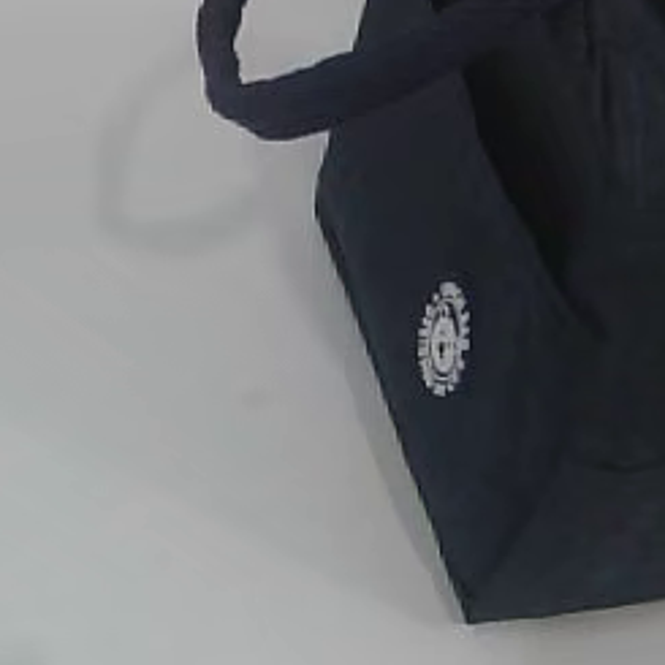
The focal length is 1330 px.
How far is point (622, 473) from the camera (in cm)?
34.5
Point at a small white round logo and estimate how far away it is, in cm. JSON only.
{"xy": [443, 340], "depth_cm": 39.4}
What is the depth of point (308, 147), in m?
0.542
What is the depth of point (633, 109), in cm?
29.4
